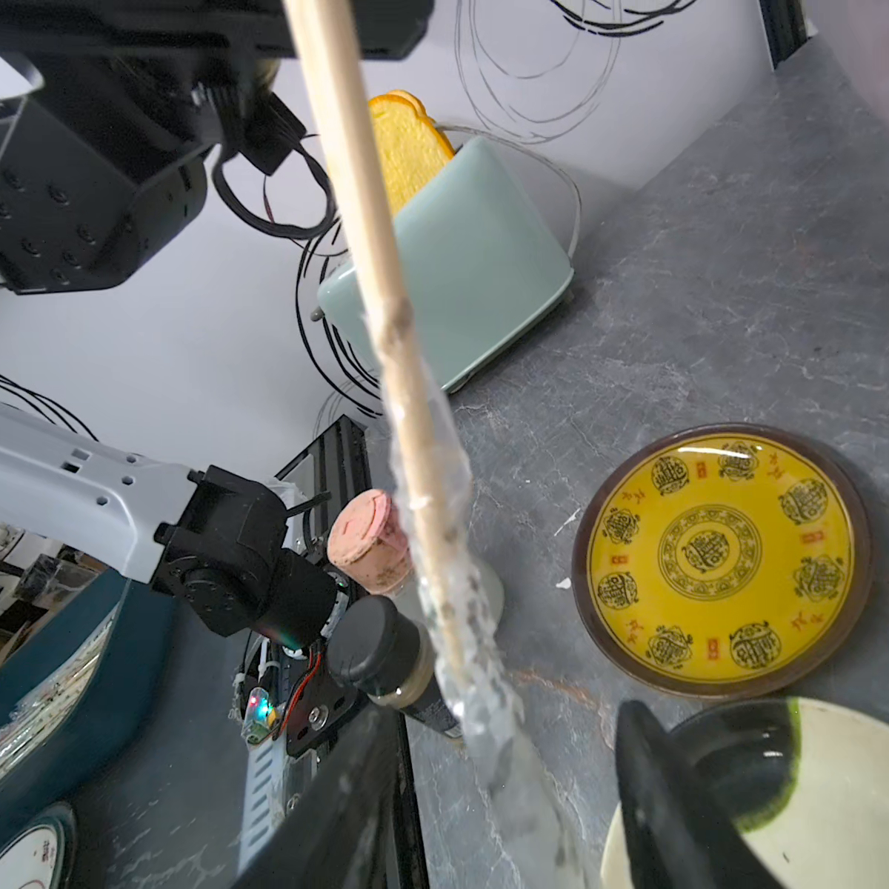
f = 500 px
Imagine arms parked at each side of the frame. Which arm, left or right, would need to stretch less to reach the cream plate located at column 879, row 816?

Right.

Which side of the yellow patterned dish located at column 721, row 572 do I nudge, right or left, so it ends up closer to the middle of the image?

Right.

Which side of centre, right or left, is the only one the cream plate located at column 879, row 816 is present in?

Right.

